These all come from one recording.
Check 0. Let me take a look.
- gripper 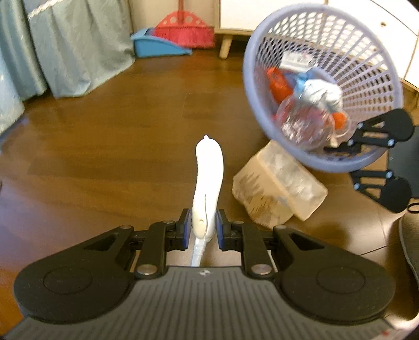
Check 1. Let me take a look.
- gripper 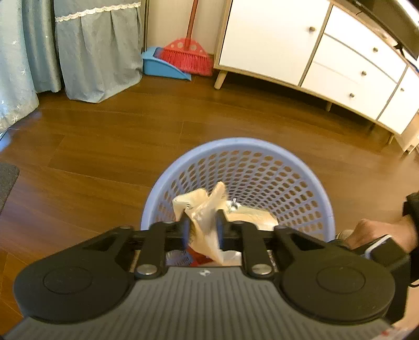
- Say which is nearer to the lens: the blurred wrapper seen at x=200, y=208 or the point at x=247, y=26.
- the blurred wrapper seen at x=200, y=208
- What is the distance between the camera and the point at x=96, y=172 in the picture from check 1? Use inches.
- 18.4in
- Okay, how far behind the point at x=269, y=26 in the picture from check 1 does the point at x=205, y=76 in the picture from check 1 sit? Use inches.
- 14.0in
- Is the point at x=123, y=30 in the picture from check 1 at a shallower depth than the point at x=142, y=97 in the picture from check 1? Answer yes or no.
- yes
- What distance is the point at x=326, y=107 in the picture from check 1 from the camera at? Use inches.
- 36.0in
